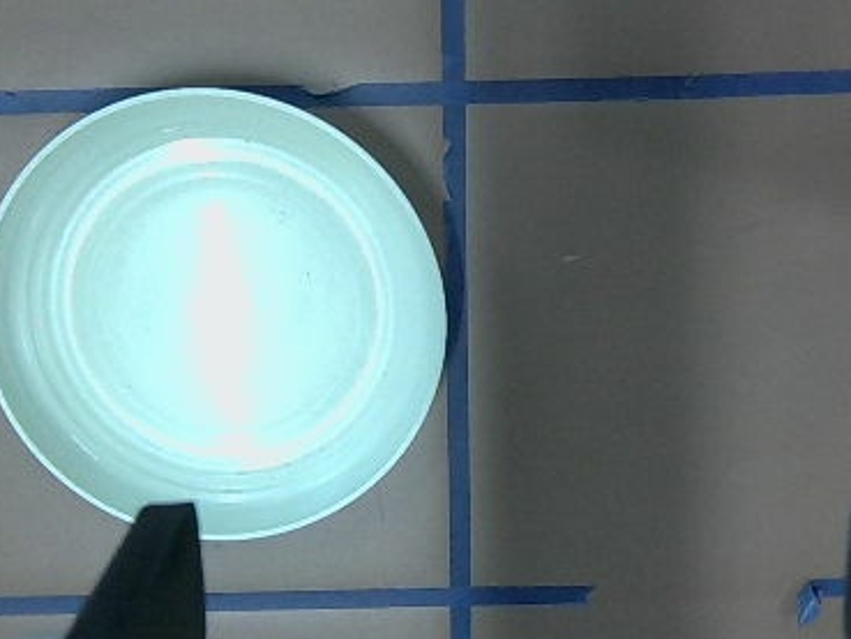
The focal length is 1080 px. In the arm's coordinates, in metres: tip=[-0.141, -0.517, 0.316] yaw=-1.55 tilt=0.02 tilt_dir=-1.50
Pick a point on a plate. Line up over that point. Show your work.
Plate: pixel (213, 317)
Spot straight below the gripper: (475, 210)
Error right in the picture ≈ -0.115 m
Error up in the picture ≈ -0.045 m
Picture right, in the arm's axes = (cos(yaw), sin(yaw)) = (cos(-1.55), sin(-1.55)) = (0.021, -1.000)
Picture up, in the arm's axes = (-sin(yaw), cos(yaw)) = (1.000, 0.021)
Move = error right * picture right + error up * picture up = -0.115 * (0.021, -1.000) + (-0.045) * (1.000, 0.021) = (-0.047, 0.114) m
New position = tip + move = (-0.141, -0.517) + (-0.047, 0.114) = (-0.188, -0.403) m
Distance to move = sqrt((-0.047)^2 + 0.114^2) = 0.123 m
Lined up before moving (within 0.02 m)? 0.123 >= 0.02, so no
